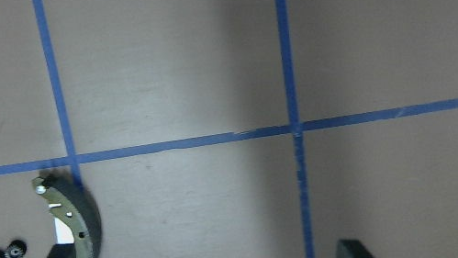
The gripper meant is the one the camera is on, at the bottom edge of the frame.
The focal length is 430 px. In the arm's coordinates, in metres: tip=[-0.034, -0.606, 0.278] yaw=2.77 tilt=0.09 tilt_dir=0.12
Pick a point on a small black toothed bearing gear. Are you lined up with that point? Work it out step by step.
Small black toothed bearing gear: pixel (16, 250)
Where the gripper would land: (205, 110)
Gap right in the picture ≈ -0.215 m
Gap up in the picture ≈ -0.159 m
Picture right, in the arm's axes = (cos(yaw), sin(yaw)) = (cos(2.77), sin(2.77)) = (-0.932, 0.363)
Picture up, in the arm's axes = (-sin(yaw), cos(yaw)) = (-0.363, -0.932)
Move = gap right · picture right + gap up · picture up = -0.215 · (-0.932, 0.363) + (-0.159) · (-0.363, -0.932) = (0.258, 0.070) m
Target = tip + move = (-0.034, -0.606) + (0.258, 0.070) = (0.224, -0.536) m
Length of the move = √(0.258² + 0.070²) = 0.267 m
Lined up (within 0.02 m)? 0.267 ≥ 0.02, so no
